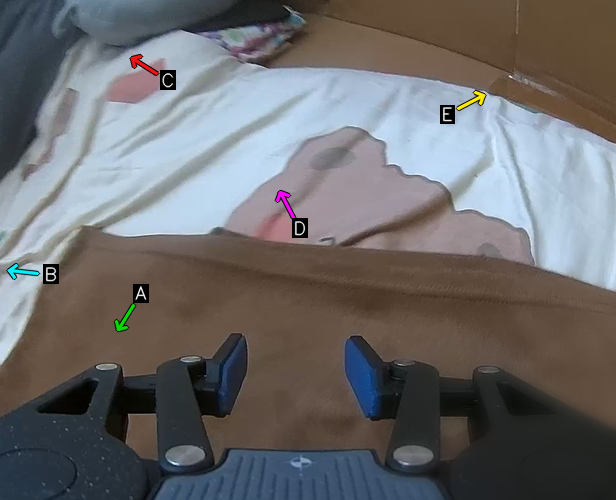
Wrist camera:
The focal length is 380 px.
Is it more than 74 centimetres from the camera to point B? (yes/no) no
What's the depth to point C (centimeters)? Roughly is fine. 40 centimetres
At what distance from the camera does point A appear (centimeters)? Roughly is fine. 25 centimetres
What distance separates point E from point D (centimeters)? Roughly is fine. 19 centimetres
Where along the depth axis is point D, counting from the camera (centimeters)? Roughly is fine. 29 centimetres
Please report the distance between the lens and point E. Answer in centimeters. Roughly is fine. 29 centimetres
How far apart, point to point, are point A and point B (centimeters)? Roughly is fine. 22 centimetres
